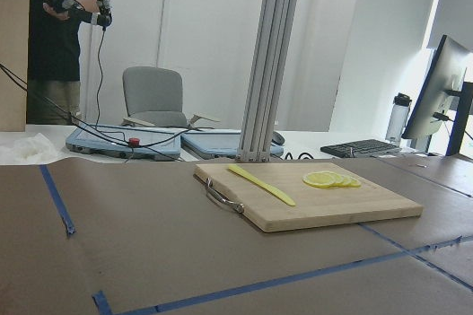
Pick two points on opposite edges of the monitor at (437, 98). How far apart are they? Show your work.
Real size ≈ 31.5 cm
Endpoints: (422, 137), (459, 44)
Size in the image = √((459 − 422)² + (137 − 44)²) = 100 px
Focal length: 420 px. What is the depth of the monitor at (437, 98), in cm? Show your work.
Distance = focal length × real size ÷ size in the image = 420 × 31.5 ÷ 100 = 132.3 cm
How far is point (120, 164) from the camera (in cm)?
73.0
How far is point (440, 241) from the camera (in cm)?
62.3
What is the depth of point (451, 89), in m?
1.428
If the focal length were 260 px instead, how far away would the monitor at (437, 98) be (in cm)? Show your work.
Distance = focal length × real size ÷ size in the image = 260 × 31.5 ÷ 100 = 81.9 cm
